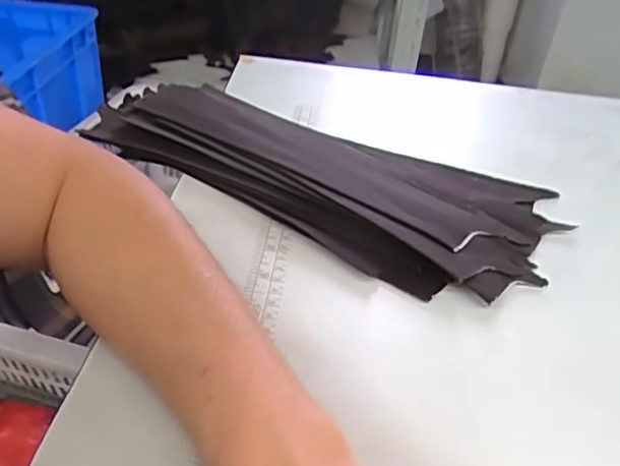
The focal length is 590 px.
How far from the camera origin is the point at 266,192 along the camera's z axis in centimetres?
38.6

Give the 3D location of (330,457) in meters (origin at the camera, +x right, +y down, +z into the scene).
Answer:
(0.008, 0.084, 0.220)

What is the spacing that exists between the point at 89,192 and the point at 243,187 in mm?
119

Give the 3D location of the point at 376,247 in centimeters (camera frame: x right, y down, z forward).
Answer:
(4.0, 0.9, 35.6)

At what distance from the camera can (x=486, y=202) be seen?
1.371 ft

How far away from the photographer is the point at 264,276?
34.5cm

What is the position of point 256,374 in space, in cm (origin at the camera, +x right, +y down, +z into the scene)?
(-2.1, 5.7, 23.7)

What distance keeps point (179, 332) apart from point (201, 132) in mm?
220

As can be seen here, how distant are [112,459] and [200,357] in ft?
0.204

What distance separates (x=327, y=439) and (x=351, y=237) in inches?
6.25

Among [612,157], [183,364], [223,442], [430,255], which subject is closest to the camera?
[223,442]

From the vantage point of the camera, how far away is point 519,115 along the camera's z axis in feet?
2.147

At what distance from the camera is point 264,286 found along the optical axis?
0.342 m

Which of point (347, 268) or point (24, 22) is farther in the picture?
point (24, 22)

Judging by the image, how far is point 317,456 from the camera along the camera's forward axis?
21.8 cm

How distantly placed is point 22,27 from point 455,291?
78.7 centimetres

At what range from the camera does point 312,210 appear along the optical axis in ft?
1.236

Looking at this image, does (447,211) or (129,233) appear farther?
(447,211)

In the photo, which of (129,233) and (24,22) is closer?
(129,233)

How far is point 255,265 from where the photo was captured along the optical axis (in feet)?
1.163

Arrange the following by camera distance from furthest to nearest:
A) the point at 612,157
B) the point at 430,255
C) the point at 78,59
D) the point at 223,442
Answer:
1. the point at 78,59
2. the point at 612,157
3. the point at 430,255
4. the point at 223,442

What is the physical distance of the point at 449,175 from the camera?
0.450 metres

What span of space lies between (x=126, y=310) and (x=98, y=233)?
4.3 cm
